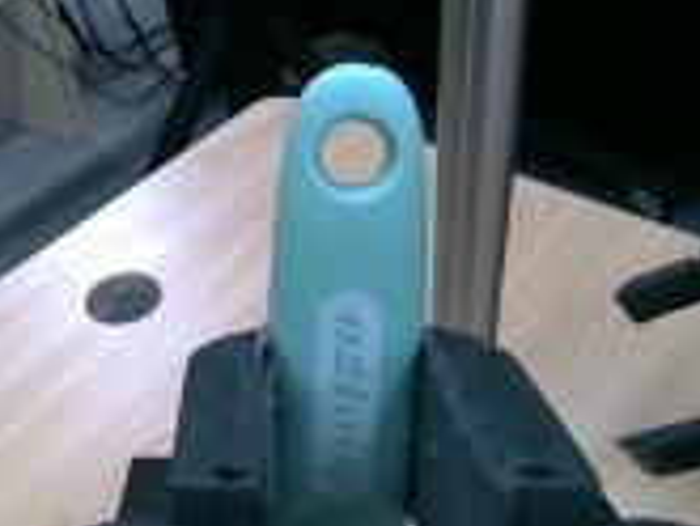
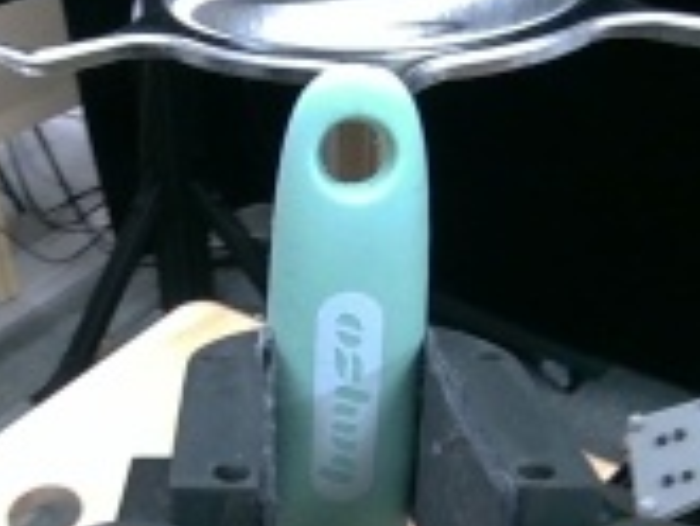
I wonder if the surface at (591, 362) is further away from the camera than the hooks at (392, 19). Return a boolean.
True
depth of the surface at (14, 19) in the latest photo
167.5 centimetres
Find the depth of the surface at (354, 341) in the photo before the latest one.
10.4 centimetres
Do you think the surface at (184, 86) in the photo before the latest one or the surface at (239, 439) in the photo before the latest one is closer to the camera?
The surface at (239, 439) in the photo before the latest one
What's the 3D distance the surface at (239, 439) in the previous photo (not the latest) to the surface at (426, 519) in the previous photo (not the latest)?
3.2 centimetres
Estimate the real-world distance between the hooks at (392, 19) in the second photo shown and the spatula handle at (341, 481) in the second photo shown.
6.7 centimetres
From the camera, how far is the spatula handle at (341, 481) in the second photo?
11.1 centimetres
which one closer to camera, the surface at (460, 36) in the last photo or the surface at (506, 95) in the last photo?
The surface at (460, 36) in the last photo
